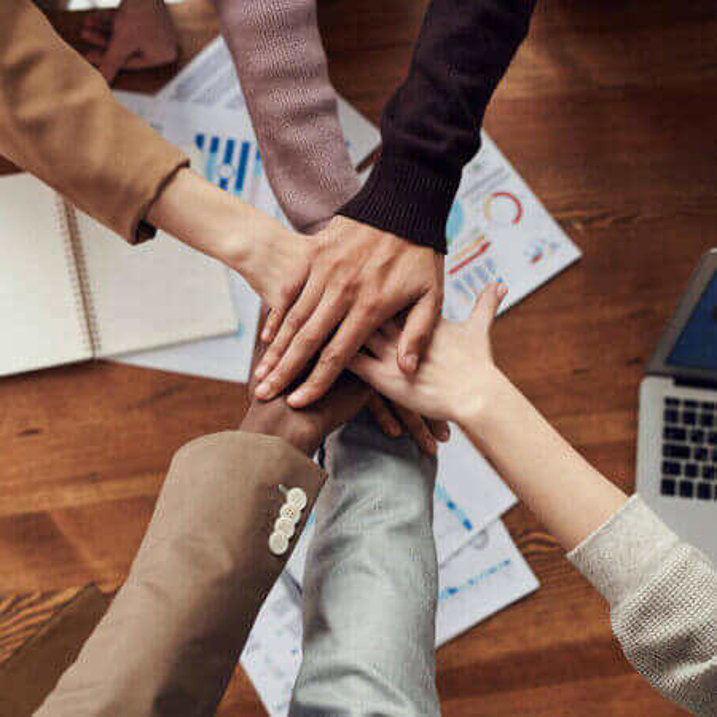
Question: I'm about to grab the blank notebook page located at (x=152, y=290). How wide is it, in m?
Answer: roughly 0.18 meters

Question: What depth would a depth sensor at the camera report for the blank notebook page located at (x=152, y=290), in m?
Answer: roughly 1.21 meters

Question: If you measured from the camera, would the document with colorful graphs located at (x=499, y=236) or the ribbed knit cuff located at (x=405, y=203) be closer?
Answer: the ribbed knit cuff

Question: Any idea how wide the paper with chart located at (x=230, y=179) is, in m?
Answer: roughly 0.24 meters

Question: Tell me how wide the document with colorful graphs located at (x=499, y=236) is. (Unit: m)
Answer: roughly 0.19 meters

